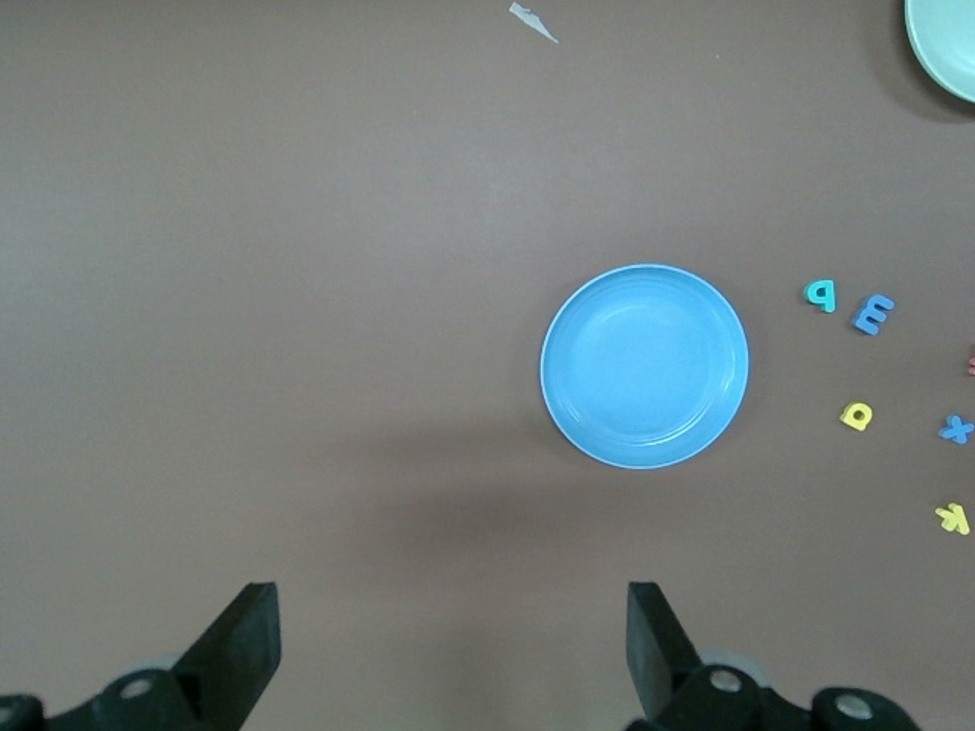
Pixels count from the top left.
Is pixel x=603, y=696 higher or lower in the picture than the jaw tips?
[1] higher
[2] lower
[2] lower
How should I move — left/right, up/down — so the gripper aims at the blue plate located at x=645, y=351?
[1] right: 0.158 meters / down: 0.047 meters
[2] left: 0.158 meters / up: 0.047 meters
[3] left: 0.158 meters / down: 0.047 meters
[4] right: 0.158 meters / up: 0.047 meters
[4] right: 0.158 meters / up: 0.047 meters
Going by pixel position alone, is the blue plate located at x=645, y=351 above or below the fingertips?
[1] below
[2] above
[2] above
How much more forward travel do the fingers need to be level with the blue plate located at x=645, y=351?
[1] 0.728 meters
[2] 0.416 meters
[2] 0.416 meters
